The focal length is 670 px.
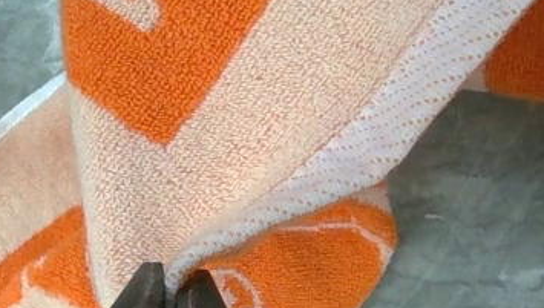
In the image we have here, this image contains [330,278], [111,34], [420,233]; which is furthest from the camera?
[420,233]

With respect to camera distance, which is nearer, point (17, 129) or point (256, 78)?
point (256, 78)

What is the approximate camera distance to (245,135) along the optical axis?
0.15 m

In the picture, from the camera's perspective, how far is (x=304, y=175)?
0.14 metres

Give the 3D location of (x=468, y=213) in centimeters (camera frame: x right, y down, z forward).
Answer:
(7.1, 2.2, 25.0)

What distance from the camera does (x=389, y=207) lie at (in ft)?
0.84

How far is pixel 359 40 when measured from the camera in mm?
138

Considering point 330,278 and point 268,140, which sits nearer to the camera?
point 268,140

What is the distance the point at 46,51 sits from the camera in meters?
0.29

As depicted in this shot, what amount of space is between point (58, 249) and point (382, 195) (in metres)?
0.12

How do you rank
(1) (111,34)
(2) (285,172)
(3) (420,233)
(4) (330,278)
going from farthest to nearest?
(3) (420,233)
(4) (330,278)
(1) (111,34)
(2) (285,172)

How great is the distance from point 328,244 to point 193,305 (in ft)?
0.41

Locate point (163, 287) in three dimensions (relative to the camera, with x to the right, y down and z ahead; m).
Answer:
(-0.021, 0.025, 0.123)

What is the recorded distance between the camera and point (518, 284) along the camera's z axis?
0.803ft

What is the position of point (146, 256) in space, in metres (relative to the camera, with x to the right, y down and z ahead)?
(-0.030, 0.024, 0.154)

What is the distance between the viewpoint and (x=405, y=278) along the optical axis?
9.96 inches

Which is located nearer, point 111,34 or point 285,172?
point 285,172

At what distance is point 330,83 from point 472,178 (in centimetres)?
13.0

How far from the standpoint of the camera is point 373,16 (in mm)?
137

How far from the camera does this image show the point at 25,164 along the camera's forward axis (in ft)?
0.83

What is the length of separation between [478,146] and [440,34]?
0.429 ft

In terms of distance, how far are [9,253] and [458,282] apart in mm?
174
